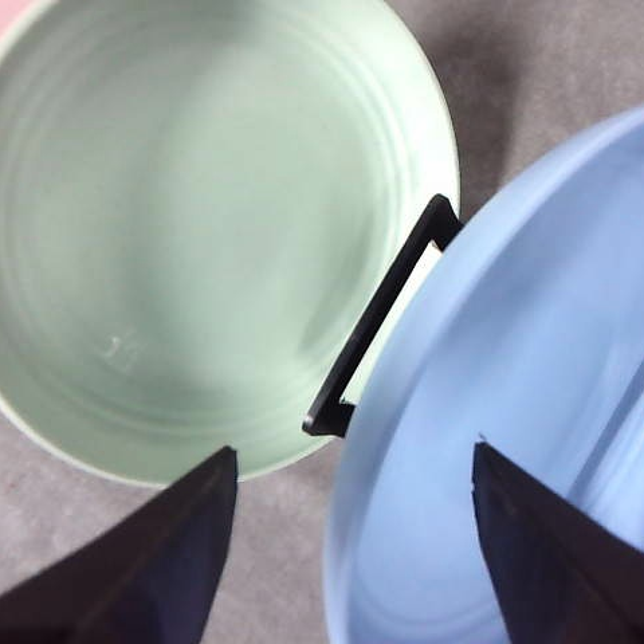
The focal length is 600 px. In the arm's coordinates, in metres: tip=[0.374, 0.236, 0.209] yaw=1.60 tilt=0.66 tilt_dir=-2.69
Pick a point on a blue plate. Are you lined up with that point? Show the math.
Blue plate: pixel (577, 332)
Going straight down, the gripper lands at: (356, 465)
Offset right in the image ≈ 0.049 m
Offset up in the image ≈ 0.042 m
Image right, in the arm's axes = (cos(yaw), sin(yaw)) = (cos(1.60), sin(1.60)) = (-0.029, 1.000)
Image up, in the arm's axes = (-sin(yaw), cos(yaw)) = (-1.000, -0.029)
Move = offset right × image right + offset up × image up = 0.049 × (-0.029, 1.000) + 0.042 × (-1.000, -0.029) = (-0.043, 0.048) m
Goal = tip + move = (0.374, 0.236) + (-0.043, 0.048) = (0.331, 0.284) m
Distance to move = √((-0.043)² + 0.048²) = 0.064 m
Lined up (within 0.02 m)? 0.064 ≥ 0.02, so no
